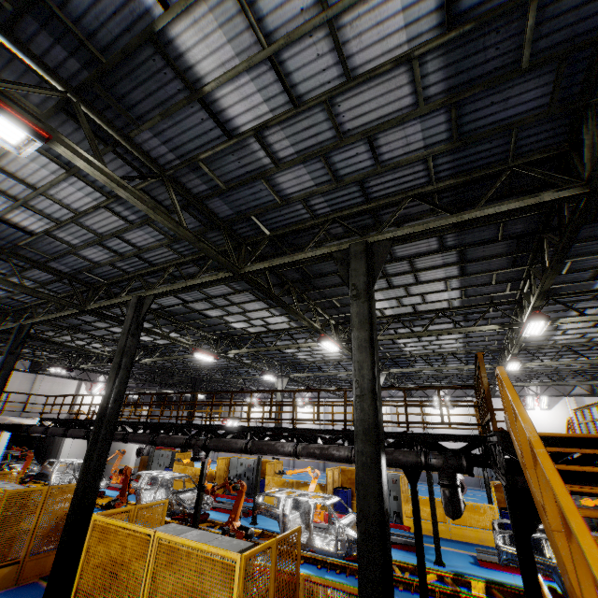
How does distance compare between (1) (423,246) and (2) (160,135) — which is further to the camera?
(1) (423,246)

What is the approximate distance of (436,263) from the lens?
962 cm

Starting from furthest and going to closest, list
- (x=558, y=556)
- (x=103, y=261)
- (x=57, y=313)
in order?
(x=57, y=313) > (x=103, y=261) > (x=558, y=556)

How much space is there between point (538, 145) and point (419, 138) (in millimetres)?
2265

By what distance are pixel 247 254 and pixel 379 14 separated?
6.68 meters

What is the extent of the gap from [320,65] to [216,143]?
2427 mm

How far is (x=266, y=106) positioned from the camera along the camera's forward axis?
17.0 feet

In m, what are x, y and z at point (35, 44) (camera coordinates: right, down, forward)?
(-3.94, -3.82, 4.48)

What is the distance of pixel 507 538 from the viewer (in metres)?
8.08

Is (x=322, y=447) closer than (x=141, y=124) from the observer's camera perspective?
No

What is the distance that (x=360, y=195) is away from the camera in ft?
23.1

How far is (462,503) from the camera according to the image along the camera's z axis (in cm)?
764

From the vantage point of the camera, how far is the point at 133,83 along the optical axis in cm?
494

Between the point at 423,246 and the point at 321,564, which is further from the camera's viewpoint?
the point at 321,564

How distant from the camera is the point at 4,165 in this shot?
667cm

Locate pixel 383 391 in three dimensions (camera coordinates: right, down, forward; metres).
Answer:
(9.73, 10.70, 34.41)

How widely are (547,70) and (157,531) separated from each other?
10.1 meters

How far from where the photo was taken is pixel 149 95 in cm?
511

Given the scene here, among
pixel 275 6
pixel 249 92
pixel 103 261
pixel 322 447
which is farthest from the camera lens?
pixel 103 261

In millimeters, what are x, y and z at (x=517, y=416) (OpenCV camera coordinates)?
(2962, 1592, 4059)

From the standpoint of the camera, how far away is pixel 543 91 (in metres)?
4.77

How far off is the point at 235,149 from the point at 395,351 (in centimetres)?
1683

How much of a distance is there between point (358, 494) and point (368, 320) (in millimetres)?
2973
